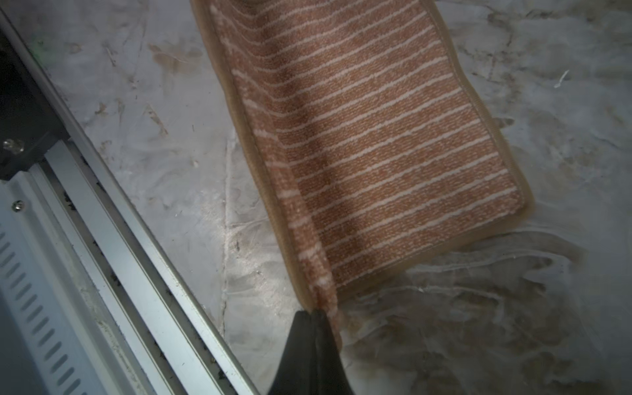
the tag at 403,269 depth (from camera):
No tag visible.
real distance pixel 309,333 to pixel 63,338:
8.8 inches.
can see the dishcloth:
True.
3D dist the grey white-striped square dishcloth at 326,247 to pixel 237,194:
Not in view.
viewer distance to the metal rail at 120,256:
7.2 inches.
